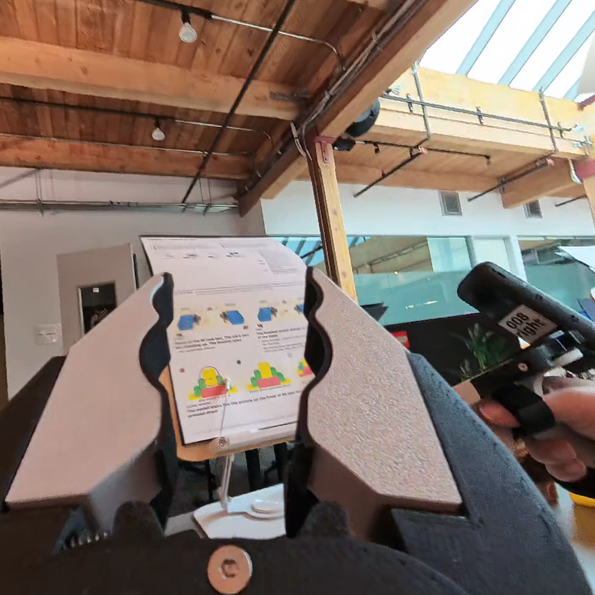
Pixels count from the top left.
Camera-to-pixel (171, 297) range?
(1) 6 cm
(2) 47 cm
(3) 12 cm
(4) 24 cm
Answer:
(3)
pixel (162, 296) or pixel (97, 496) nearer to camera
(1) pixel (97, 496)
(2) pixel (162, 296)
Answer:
(1)
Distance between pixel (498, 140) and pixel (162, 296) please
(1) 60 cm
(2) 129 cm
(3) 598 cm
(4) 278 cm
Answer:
(3)
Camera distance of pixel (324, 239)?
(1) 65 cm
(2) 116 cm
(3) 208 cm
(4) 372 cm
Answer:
(4)
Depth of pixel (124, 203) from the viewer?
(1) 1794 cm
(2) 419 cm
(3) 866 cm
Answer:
(2)
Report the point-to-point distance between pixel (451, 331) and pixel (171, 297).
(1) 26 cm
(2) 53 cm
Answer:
(2)
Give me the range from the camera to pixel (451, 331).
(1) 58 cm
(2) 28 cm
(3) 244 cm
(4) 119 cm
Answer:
(1)
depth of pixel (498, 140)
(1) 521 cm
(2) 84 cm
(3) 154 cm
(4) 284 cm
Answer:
(1)
